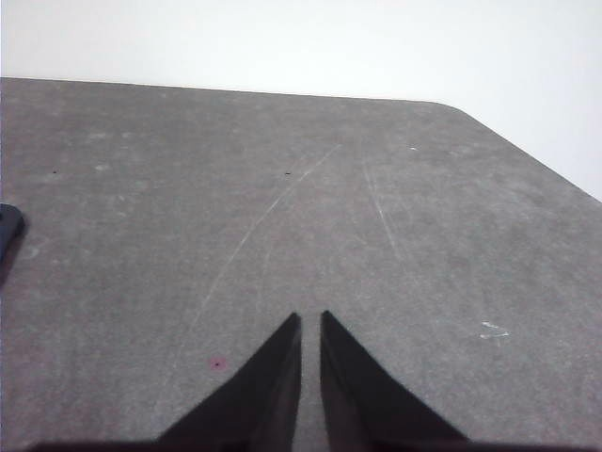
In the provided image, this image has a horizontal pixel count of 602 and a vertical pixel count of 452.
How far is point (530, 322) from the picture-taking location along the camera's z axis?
319mm

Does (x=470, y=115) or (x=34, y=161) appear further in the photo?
(x=470, y=115)

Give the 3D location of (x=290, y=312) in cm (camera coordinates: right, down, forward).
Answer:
(-1.3, 6.0, 29.3)

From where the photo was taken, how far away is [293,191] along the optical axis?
0.437m

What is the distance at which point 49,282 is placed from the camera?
286 millimetres

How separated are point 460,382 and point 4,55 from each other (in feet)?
2.306

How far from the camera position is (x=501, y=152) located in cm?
62.6

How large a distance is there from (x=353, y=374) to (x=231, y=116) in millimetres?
551

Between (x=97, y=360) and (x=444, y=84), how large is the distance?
2.276 ft

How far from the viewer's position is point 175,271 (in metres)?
0.311

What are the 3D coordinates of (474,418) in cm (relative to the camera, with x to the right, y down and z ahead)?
(9.5, 11.0, 24.3)

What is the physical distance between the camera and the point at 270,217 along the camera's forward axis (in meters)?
0.391

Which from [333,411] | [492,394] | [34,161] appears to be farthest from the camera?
[34,161]

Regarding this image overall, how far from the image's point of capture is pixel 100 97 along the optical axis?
22.94 inches

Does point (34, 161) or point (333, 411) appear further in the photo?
point (34, 161)

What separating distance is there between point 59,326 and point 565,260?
41.5 centimetres

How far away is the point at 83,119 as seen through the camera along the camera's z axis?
513 mm

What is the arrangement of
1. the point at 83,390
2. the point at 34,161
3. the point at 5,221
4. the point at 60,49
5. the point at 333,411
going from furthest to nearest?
1. the point at 60,49
2. the point at 34,161
3. the point at 5,221
4. the point at 83,390
5. the point at 333,411

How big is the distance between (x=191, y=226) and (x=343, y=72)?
45.7cm

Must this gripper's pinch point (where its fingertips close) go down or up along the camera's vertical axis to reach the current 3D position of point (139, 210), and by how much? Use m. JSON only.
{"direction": "up", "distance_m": 0.042}

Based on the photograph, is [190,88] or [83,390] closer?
[83,390]

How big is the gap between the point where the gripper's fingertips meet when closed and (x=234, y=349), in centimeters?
15.2

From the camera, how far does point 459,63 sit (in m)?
0.723

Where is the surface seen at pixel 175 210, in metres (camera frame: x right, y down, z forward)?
(-0.118, -0.013, 0.378)

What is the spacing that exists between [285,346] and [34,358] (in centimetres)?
20.6

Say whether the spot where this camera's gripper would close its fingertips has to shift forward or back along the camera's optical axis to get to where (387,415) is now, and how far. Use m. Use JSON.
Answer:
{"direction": "back", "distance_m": 0.051}

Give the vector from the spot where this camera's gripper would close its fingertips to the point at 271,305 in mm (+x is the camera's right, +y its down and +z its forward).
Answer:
(-27, 27, 173)
